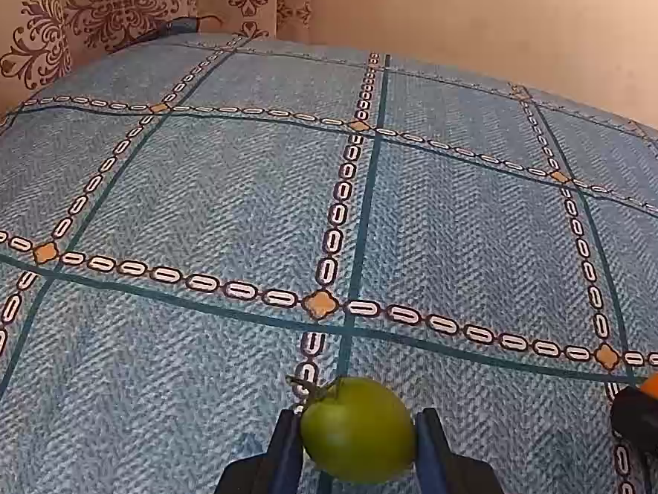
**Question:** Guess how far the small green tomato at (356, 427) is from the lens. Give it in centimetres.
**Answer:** 10.9 cm

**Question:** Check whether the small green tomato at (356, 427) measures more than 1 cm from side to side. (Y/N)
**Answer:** Y

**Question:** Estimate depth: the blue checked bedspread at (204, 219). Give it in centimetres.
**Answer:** 19.3 cm

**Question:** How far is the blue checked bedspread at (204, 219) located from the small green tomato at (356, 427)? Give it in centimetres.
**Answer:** 12.7 cm

